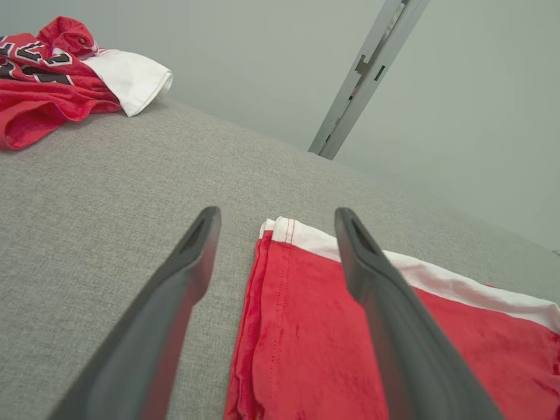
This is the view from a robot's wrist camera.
pixel (304,152) distance from lens: 0.44 metres
the shorts seen at (303,350) depth value: 0.19 metres
spatial distance the jersey seen at (13,81) to pixel (66,97): 0.05 metres
